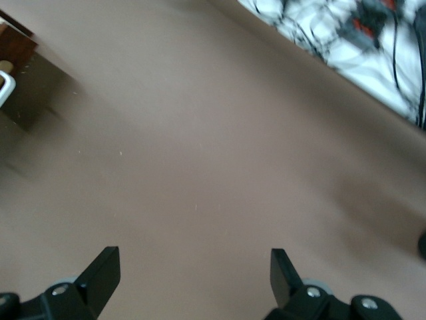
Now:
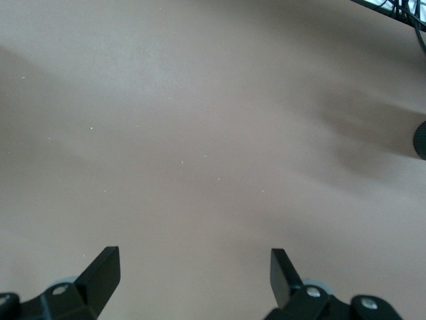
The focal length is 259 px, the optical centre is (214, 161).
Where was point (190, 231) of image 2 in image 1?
[185, 275]
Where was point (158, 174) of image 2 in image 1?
[170, 212]
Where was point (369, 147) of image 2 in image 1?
[374, 238]
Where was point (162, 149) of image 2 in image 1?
[180, 189]
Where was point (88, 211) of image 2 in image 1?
[93, 229]
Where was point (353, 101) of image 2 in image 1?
[367, 192]
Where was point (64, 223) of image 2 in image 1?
[66, 234]
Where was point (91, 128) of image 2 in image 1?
[121, 153]
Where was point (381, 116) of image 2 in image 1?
[390, 212]
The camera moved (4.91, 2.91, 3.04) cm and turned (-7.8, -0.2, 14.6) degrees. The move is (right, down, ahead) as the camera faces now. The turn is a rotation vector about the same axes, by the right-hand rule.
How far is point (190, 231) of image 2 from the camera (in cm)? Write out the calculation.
Match in image 1: (185, 275)
Lens distortion: small
Corrected for the turn = (185, 275) rotated by (7.8, 0.2, -14.6) degrees = (211, 239)
Parallax in x = 211 − 190 = 21 px
Pixels from centre = 211 − 214 = -3 px
Depth = (focal length × move right − pixels from centre × move ahead) / parallax = (259 × 4.91 − (-3) × 3.04) / 21 = (1271.69 − (-9.12)) / 21 = 1280.81 / 21 = 61.0 cm
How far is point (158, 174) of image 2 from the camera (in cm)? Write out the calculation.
Match in image 1: (170, 212)
Lens distortion: small
Corrected for the turn = (170, 212) rotated by (7.8, 0.2, -14.6) degrees = (181, 186)
Parallax in x = 181 − 158 = 23 px
Pixels from centre = 181 − 214 = -33 px
Depth = (focal length × move right − pixels from centre × move ahead) / parallax = (259 × 4.91 − (-33) × 3.04) / 23 = (1271.69 − (-100.32)) / 23 = 1372.01 / 23 = 59.7 cm
